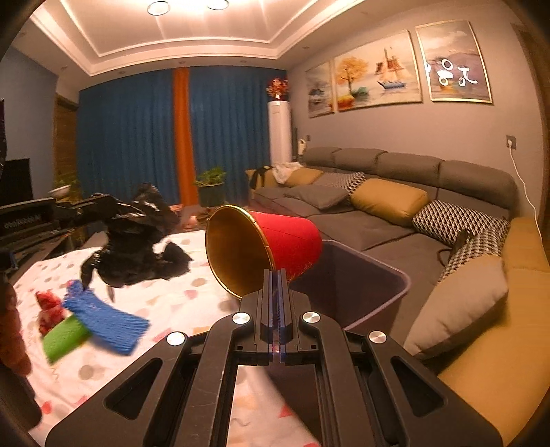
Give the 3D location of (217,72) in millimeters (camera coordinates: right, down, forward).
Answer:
(-896, -2441, 2662)

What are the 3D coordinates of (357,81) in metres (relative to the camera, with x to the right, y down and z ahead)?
(0.944, -1.614, 1.850)

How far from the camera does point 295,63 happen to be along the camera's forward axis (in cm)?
276.3

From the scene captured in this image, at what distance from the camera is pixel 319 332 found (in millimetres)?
68

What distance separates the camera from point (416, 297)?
1.984 feet

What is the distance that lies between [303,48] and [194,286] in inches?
127.46

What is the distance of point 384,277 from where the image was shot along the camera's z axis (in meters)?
0.290

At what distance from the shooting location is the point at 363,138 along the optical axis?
6.722 feet

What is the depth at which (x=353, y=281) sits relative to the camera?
36.1 cm

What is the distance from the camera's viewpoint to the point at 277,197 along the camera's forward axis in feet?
7.152

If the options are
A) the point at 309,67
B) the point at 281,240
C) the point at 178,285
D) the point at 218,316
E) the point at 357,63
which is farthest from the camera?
the point at 309,67

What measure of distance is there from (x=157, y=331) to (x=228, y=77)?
359.8cm

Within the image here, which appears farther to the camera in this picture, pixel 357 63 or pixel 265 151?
pixel 265 151

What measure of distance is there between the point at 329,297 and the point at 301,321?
0.380 meters

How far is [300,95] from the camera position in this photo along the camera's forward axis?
290.7 cm

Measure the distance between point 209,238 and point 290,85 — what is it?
12.434ft

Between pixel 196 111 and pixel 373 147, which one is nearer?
pixel 373 147

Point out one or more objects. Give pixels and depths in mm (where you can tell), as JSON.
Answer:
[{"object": "red crumpled wrapper", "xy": [48, 304]}, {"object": "green foam net", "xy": [64, 337]}, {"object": "red paper cup", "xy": [289, 244], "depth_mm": 142}, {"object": "grey bin", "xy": [364, 285], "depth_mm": 332}, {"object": "grey sofa", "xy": [371, 227], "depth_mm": 1315}, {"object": "blue foam net", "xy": [107, 322]}]
